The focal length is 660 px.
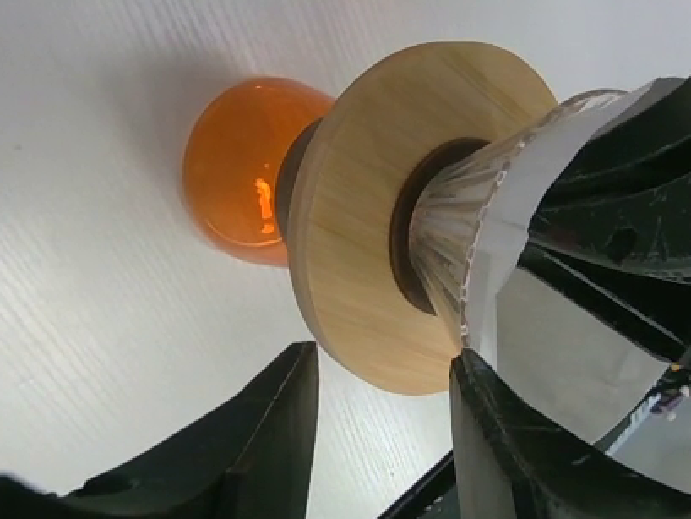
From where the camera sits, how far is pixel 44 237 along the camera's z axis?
0.283 metres

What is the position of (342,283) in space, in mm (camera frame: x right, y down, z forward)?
(-1, 7, 199)

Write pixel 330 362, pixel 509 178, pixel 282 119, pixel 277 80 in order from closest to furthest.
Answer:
pixel 509 178, pixel 282 119, pixel 277 80, pixel 330 362

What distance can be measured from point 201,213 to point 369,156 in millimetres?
133

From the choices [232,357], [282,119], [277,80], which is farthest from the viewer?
[232,357]

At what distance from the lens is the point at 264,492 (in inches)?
3.37

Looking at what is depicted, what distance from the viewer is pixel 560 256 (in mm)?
171

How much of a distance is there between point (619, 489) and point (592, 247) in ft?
0.268

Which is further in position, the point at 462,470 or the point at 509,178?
the point at 509,178

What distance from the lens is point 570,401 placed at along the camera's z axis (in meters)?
0.188

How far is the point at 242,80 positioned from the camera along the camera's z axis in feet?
1.033

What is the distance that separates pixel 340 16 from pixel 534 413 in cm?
28.0

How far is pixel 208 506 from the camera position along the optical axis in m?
0.063

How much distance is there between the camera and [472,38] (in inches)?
15.27

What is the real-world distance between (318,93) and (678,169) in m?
0.203

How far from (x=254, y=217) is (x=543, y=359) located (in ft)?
0.491

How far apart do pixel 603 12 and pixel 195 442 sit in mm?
454

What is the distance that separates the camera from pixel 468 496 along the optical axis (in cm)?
10.8

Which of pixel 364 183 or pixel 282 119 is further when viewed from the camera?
pixel 282 119

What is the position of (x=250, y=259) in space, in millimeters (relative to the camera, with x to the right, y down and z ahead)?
(-46, 0, 330)

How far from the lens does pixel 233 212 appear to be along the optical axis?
0.291m

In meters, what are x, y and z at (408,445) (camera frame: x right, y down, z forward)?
(0.043, 0.126, 0.444)

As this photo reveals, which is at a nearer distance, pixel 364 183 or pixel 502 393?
pixel 502 393
